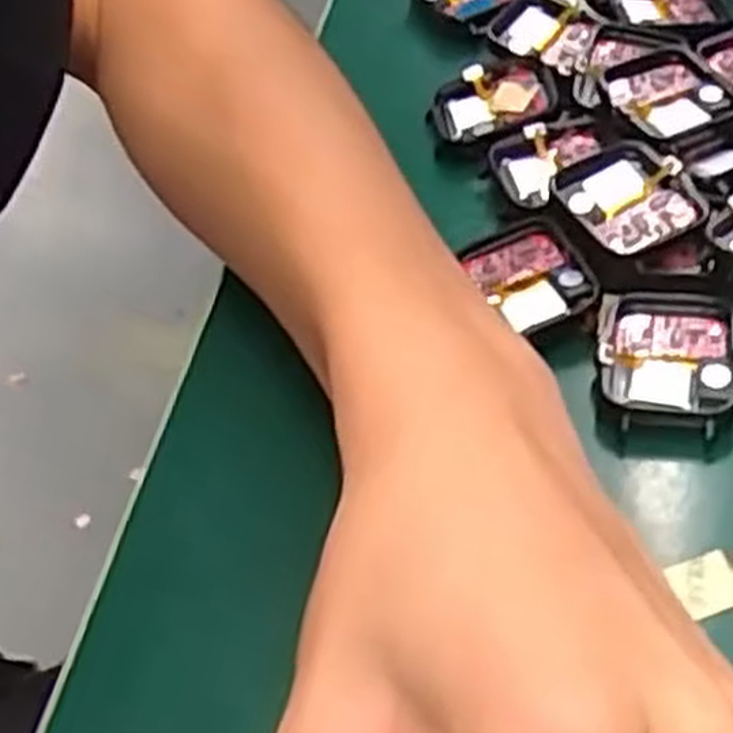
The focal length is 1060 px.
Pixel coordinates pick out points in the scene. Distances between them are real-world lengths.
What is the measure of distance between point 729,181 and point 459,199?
9.3 centimetres

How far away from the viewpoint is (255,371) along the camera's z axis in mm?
316

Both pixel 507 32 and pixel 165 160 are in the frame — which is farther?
pixel 507 32

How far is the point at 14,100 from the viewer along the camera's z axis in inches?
14.12

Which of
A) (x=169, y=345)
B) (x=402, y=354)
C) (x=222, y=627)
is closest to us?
(x=402, y=354)

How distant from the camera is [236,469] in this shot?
301mm

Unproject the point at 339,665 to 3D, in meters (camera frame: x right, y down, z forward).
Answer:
(-0.005, 0.056, 0.197)

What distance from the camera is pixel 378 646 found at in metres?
0.19

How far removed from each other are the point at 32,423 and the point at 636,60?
43.85 inches

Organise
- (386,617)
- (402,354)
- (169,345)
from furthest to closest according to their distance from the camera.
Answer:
(169,345) > (402,354) > (386,617)

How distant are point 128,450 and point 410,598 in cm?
114.4

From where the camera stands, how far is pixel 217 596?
0.909ft

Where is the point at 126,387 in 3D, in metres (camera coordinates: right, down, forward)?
(-0.299, 0.027, 1.357)

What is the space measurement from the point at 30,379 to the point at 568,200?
1174mm

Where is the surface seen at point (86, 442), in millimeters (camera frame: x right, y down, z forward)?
(-337, 92, 1316)

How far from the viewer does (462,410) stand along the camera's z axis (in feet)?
0.75

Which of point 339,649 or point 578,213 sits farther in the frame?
point 578,213

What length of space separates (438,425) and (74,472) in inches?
44.49

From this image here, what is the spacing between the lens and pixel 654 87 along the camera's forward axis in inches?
13.94

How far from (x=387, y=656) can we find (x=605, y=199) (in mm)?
177

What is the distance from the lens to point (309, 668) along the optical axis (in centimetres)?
20.1

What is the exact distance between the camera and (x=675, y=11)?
1.299ft

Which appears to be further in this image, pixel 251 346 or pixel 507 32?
pixel 507 32
